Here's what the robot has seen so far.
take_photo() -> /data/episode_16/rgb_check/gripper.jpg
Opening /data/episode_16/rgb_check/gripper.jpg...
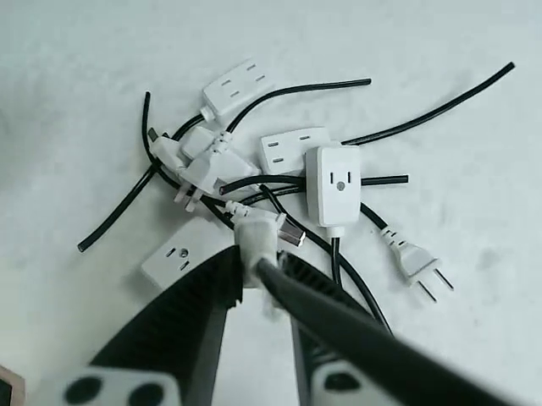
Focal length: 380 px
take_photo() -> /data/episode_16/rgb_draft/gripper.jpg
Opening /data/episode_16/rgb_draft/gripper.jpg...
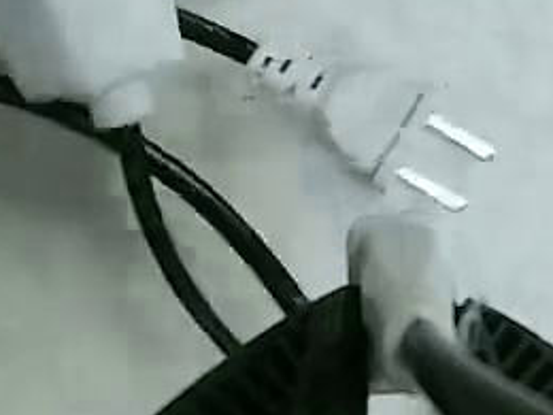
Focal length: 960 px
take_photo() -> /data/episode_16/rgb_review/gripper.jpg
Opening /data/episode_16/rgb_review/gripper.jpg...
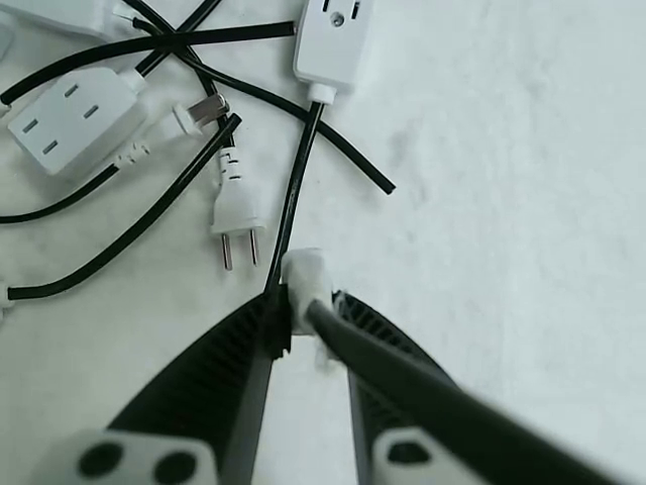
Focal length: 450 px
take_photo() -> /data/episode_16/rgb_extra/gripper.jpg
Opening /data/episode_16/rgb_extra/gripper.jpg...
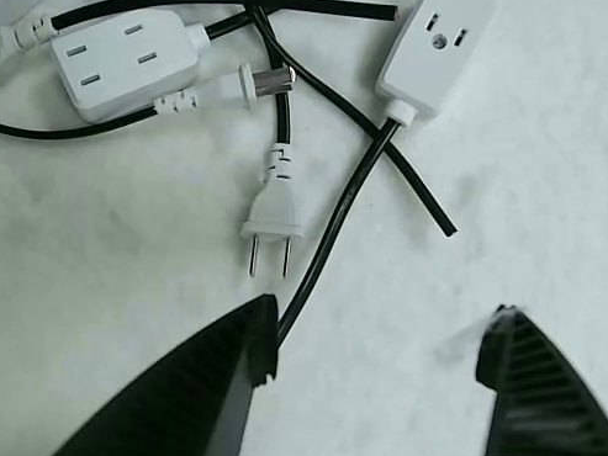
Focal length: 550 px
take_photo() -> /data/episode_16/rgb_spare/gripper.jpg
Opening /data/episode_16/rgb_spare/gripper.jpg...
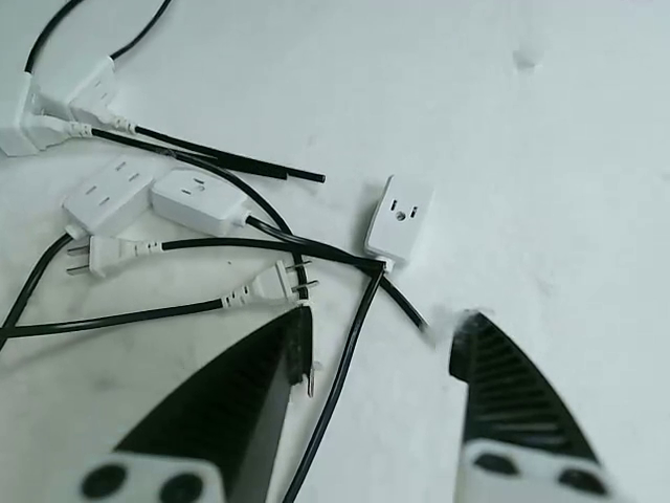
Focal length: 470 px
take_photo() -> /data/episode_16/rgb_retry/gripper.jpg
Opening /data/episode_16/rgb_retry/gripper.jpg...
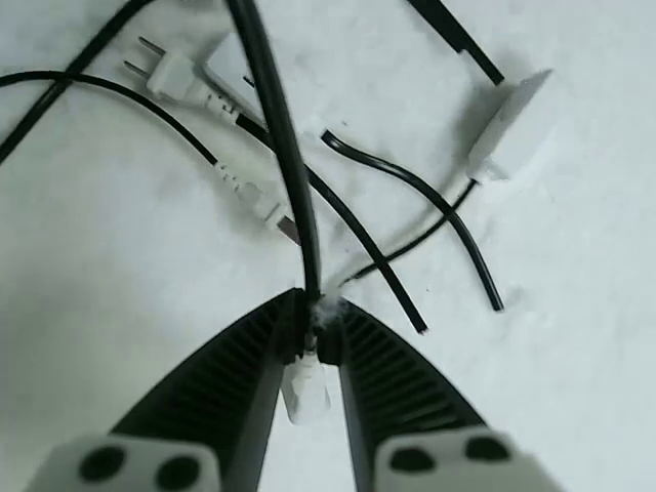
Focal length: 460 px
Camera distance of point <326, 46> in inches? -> 8.5
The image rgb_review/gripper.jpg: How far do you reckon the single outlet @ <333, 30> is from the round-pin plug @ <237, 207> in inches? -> 3.2
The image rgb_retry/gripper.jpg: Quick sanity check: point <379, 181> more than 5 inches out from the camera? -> yes
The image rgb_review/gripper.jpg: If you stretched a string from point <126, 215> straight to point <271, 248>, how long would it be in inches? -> 2.6
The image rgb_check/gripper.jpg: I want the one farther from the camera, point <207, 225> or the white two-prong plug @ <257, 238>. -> point <207, 225>
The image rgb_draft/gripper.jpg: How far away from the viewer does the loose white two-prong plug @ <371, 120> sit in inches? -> 8.1
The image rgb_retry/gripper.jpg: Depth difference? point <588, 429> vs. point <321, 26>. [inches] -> 1.3
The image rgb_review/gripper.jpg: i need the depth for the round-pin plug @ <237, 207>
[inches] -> 7.8
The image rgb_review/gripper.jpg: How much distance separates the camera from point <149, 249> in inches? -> 8.0
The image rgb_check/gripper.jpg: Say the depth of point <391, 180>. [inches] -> 9.9
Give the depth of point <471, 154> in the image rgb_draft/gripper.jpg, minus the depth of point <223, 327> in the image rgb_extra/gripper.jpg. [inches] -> 3.2
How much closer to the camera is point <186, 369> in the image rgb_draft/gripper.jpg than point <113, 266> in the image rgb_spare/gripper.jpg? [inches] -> 2.0
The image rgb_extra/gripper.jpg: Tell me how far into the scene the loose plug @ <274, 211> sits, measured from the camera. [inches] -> 8.4
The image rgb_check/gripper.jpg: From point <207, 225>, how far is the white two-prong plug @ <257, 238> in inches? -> 5.1
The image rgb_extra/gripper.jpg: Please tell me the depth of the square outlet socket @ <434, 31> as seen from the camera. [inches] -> 8.2
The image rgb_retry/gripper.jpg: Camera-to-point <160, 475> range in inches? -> 2.8
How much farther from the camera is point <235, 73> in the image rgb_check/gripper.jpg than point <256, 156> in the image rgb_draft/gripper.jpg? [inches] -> 2.2
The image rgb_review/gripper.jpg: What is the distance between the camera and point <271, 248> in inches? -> 7.9
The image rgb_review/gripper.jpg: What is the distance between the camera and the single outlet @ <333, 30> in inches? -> 7.2
